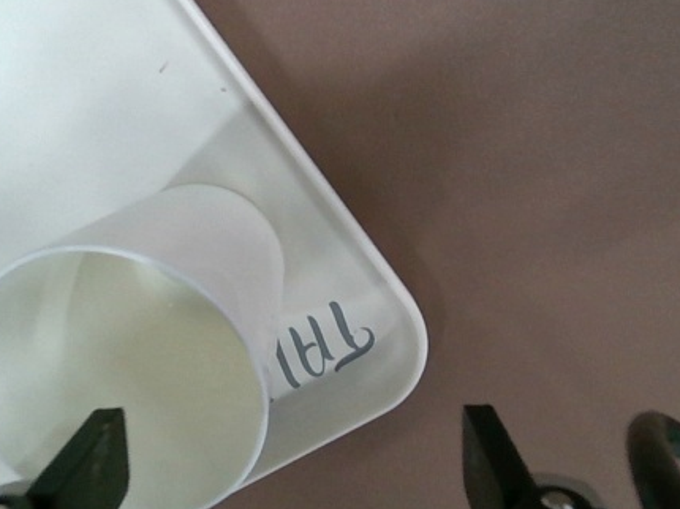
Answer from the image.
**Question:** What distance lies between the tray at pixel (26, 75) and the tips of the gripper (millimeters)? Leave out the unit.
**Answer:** 145

